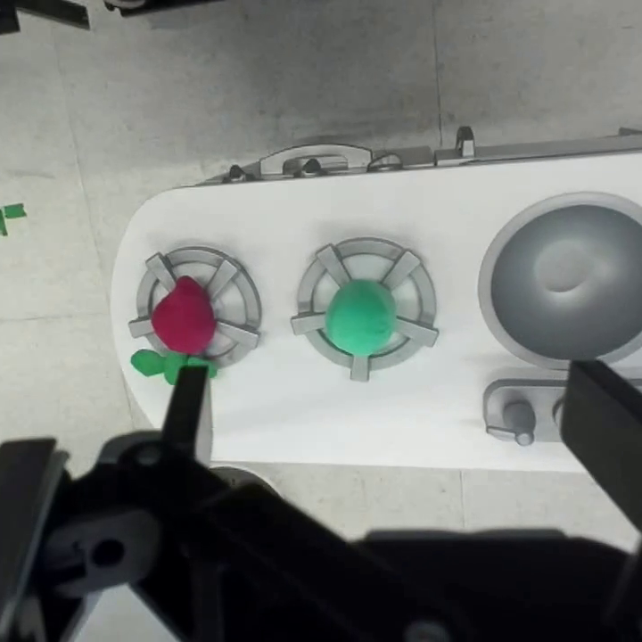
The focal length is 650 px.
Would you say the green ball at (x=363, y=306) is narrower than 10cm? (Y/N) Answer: Y
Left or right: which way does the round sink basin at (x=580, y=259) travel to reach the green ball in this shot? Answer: left
